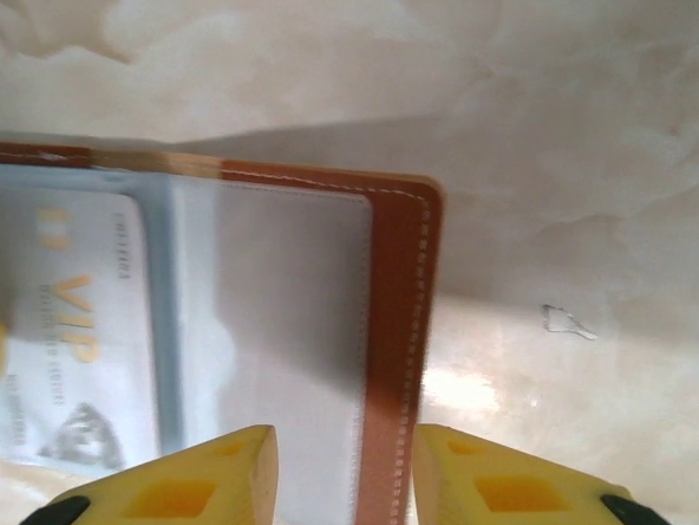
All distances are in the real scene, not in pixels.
Straight-line distance, the spot at (387, 378) to the spot at (148, 465): two inches.
The spot at (372, 441) is at a depth of four inches.
The depth of the spot at (148, 465) is three inches.
